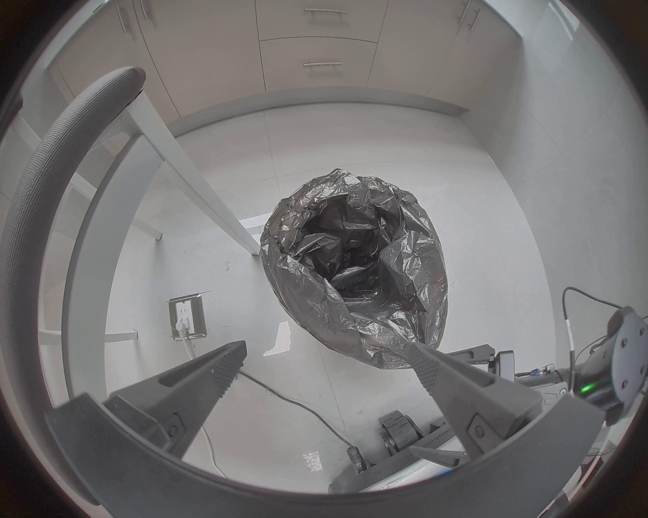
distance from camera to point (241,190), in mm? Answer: 511 mm
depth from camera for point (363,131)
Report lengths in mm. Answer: 637 mm
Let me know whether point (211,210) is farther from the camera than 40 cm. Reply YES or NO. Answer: NO
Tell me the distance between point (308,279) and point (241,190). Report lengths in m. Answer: 0.492 m
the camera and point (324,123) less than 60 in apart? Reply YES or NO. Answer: YES
